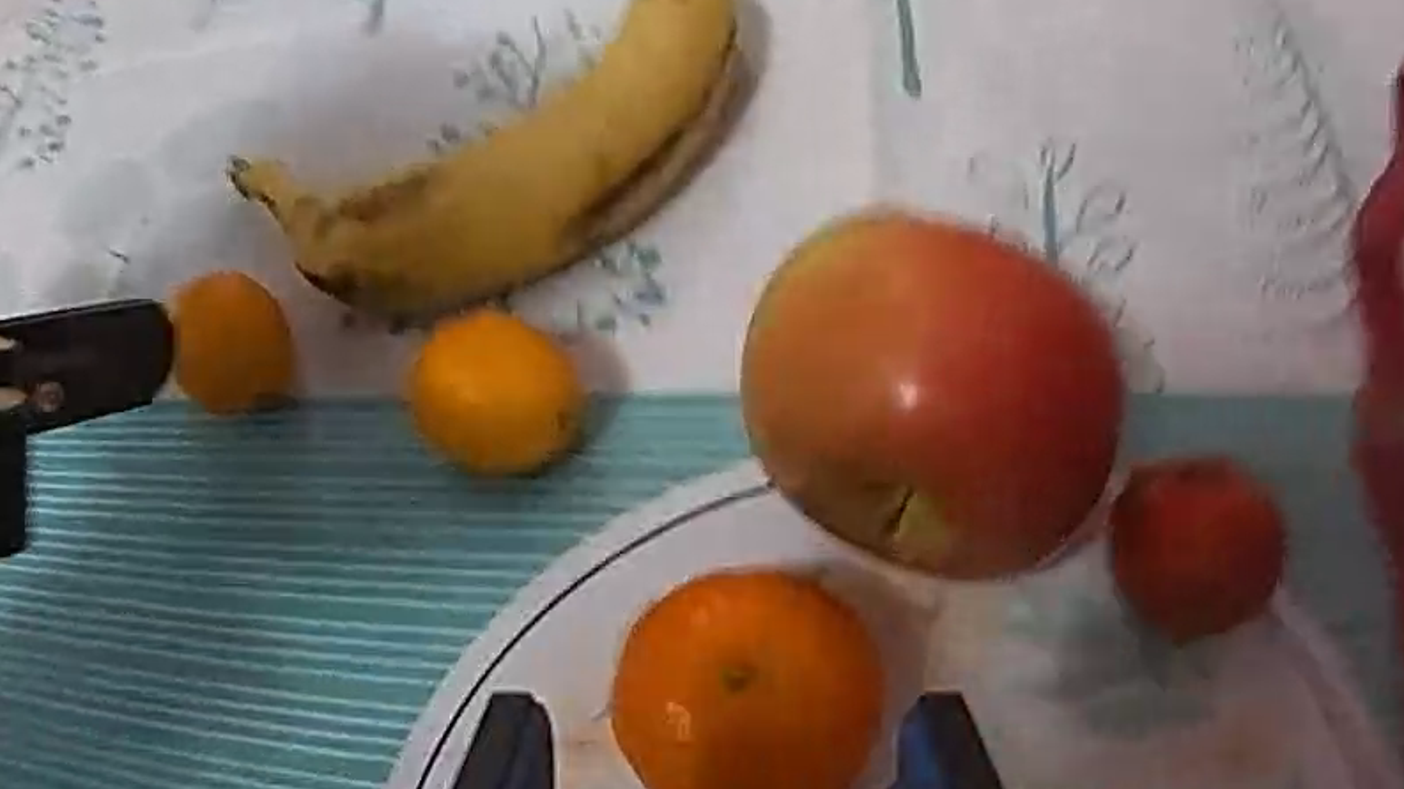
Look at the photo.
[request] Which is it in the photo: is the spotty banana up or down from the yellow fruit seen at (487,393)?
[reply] Up
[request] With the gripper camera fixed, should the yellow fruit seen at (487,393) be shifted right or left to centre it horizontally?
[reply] Right
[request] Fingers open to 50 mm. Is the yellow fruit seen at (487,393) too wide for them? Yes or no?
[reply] No
